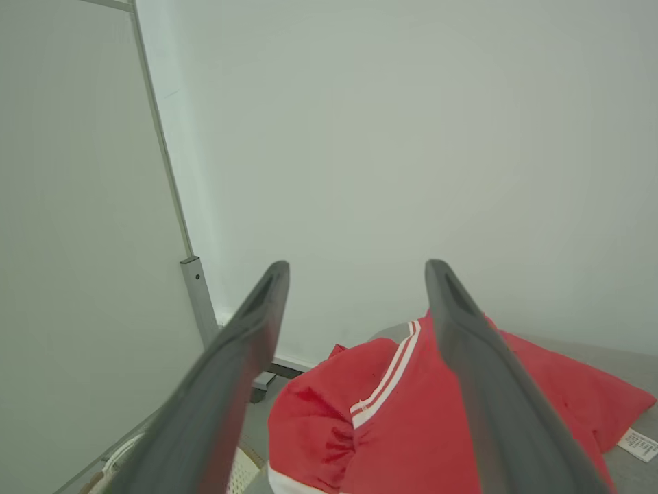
Query: Say the depth of the garment at (388, 418). Tell me briefly.
Result: About 27.8 cm from the camera.
Query: For this photo, is the point at (482, 379) or the point at (68, 142) closer to the camera? Answer in a sentence.
Result: The point at (482, 379) is closer to the camera.
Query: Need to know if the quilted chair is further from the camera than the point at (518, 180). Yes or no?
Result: This photo doesn't show any quilted chair.
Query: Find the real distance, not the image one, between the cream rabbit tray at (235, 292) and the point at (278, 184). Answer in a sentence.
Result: There isn't a cream rabbit tray in this view.
